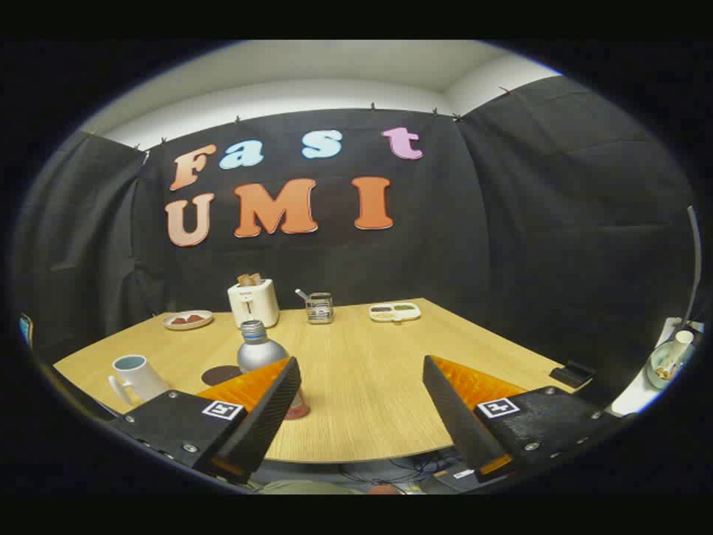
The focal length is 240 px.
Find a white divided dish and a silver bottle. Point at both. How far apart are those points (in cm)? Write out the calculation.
White divided dish: at (395, 310), depth ≈ 79.6 cm
Silver bottle: at (259, 348), depth ≈ 24.9 cm
Offset in the image plane ≈ 25.2 cm
Depth offset = 79.6 − 24.9 = 54.7 cm
Straight-line distance = √(offset in the image plane² + depth offset²) = √(25.2² + 54.7²) = 60.2 cm
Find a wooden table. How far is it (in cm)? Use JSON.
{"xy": [363, 386], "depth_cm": 38.4}
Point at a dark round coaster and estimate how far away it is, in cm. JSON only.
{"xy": [220, 374], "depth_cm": 42.4}
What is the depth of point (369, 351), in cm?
53.1
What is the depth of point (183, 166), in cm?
86.2
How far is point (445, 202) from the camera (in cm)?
97.4
